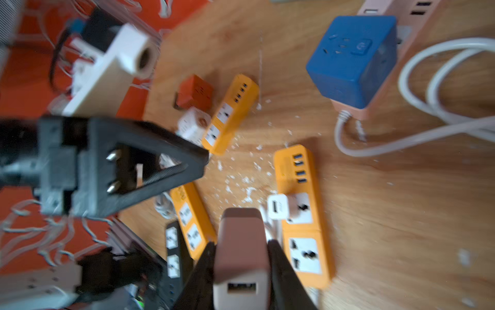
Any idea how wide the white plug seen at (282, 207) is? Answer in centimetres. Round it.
The real width of the white plug seen at (282, 207) is roughly 4 centimetres.
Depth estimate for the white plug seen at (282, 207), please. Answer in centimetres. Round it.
Measured from the camera, the white plug seen at (282, 207) is 22 centimetres away.
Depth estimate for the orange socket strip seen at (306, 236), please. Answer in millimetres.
The orange socket strip seen at (306, 236) is at a depth of 209 millimetres.
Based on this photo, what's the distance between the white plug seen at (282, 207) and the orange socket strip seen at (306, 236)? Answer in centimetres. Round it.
The actual distance between the white plug seen at (282, 207) and the orange socket strip seen at (306, 236) is close to 4 centimetres.
